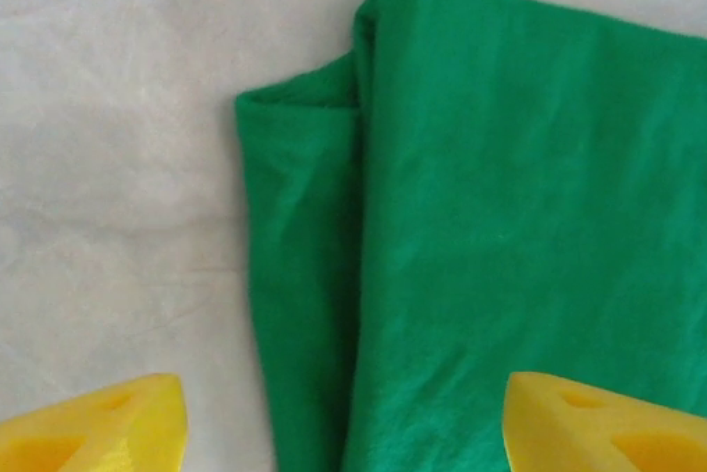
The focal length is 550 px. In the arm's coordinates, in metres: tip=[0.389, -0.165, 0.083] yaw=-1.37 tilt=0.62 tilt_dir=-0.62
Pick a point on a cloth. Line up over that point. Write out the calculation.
Cloth: pixel (522, 183)
Going straight down, the gripper lands at: (236, 318)
Offset right in the image: about 0.091 m
Offset up in the image: about 0.035 m
Image right, in the arm's axes = (cos(yaw), sin(yaw)) = (cos(-1.37), sin(-1.37)) = (0.199, -0.980)
Image up, in the arm's axes = (-sin(yaw), cos(yaw)) = (0.980, 0.199)
Move = offset right * image right + offset up * image up = 0.091 * (0.199, -0.980) + 0.035 * (0.980, 0.199) = (0.052, -0.082) m
Target = tip + move = (0.389, -0.165) + (0.052, -0.082) = (0.441, -0.247) m
Length of the move = sqrt(0.052^2 + (-0.082)^2) = 0.097 m
Lined up already (within 0.02 m)? 0.097 >= 0.02, so no
